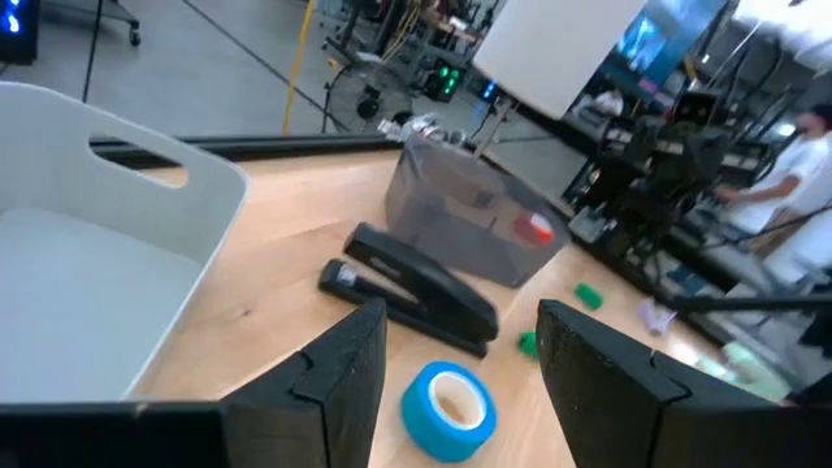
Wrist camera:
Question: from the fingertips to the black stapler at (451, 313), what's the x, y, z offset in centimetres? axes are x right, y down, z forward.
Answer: (1.6, 4.3, 23.8)

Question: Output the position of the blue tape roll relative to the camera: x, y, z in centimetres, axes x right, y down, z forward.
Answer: (2.6, 11.9, 26.4)

